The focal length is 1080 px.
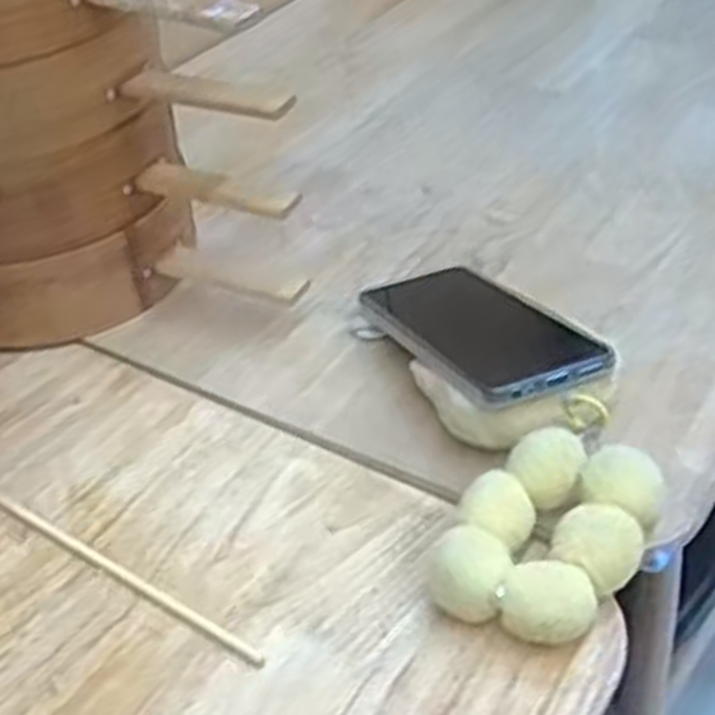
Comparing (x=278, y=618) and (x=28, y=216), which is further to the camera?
(x=28, y=216)

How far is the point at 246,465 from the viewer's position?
1.878 feet

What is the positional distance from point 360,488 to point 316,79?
49.4cm

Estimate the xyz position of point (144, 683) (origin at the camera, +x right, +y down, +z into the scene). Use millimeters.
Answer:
(-93, 143, 476)

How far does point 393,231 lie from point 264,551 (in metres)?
0.291

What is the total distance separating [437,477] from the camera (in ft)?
1.830

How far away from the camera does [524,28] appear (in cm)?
102.7

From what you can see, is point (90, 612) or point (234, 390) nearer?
point (90, 612)

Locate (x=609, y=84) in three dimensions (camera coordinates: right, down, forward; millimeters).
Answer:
(213, -231, 911)

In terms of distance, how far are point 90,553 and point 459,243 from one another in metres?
0.324

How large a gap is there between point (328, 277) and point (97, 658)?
31.4 centimetres

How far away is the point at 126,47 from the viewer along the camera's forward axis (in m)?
0.603

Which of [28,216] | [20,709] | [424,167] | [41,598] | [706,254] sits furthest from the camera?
[424,167]

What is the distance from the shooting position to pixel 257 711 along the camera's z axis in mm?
463

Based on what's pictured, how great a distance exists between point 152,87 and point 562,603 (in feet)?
1.172

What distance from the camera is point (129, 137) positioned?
2.084ft

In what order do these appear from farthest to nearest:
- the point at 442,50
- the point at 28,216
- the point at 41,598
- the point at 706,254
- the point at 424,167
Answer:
the point at 442,50 → the point at 424,167 → the point at 706,254 → the point at 28,216 → the point at 41,598

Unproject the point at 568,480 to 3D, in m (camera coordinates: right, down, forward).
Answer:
(0.098, 0.057, 0.509)

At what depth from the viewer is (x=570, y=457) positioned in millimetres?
519

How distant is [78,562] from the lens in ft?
1.735

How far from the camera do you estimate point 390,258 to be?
28.28 inches

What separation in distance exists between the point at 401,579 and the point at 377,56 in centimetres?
60.1

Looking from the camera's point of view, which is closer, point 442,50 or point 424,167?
point 424,167
